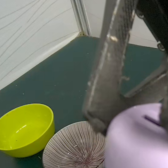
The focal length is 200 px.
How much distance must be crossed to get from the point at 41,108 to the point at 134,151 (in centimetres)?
43.8

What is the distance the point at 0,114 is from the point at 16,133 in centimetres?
11.1

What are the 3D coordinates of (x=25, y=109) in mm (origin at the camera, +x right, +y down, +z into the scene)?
(-112, 54, 490)

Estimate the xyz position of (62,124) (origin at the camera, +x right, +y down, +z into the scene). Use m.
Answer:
(-0.042, 0.086, 0.494)

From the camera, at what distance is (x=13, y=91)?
2.118ft

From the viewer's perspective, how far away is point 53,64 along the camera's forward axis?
2.371 feet

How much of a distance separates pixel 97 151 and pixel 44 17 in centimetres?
52.2

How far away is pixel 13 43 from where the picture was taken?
705 mm

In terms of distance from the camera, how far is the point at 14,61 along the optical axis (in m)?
0.71

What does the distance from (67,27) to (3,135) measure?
494 millimetres

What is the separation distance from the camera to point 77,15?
2.884 feet

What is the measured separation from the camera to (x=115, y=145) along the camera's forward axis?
5.9 cm

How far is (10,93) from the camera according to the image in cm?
64.1

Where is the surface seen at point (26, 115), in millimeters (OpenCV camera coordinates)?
(-110, 66, 491)

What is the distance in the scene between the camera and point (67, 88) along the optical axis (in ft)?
1.96

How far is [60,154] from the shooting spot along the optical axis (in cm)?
37.8
